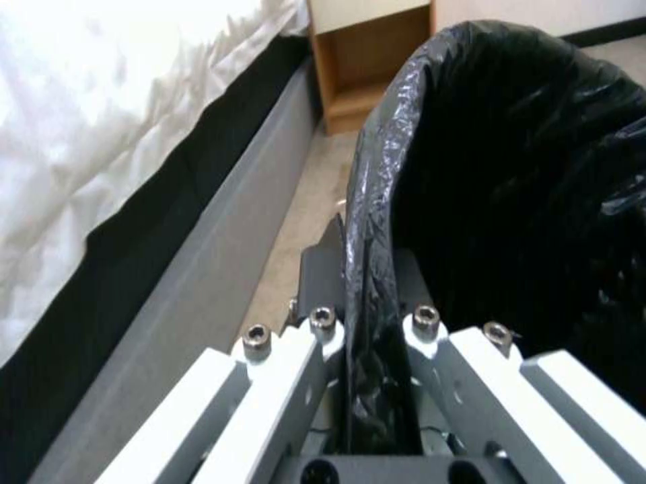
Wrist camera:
Is the spot at pixel (331, 371) more remote from the camera than the spot at pixel (45, 378)? -> No.
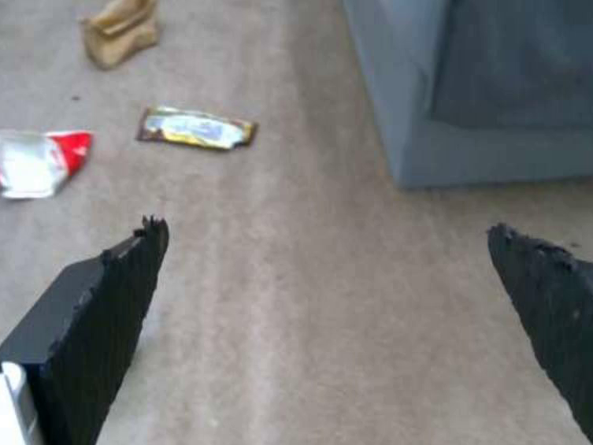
Is the spot at pixel (53, 116) more remote from the camera than the spot at pixel (420, 89)? -> Yes.
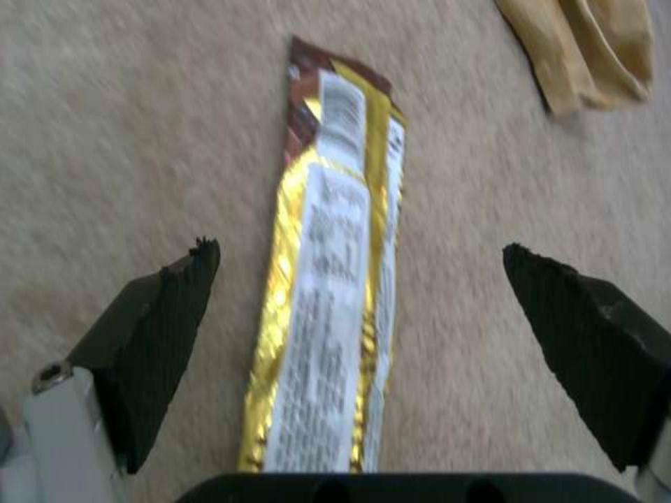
Is the spot at pixel (492, 103) more remote from the camera than the spot at pixel (251, 371)? -> Yes.
